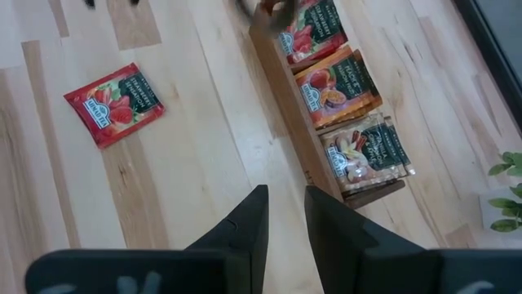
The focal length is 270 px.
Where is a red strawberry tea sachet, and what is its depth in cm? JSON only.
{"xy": [117, 105], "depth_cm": 27.1}
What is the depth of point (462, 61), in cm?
42.3
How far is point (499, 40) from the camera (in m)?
0.426
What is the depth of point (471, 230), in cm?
35.4
